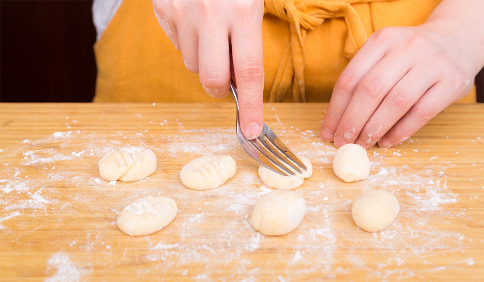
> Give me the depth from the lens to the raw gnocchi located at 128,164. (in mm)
413 mm.
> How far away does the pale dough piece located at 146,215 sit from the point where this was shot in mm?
367 mm.
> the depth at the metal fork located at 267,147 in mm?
430 mm.
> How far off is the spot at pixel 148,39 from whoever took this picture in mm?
557 mm.
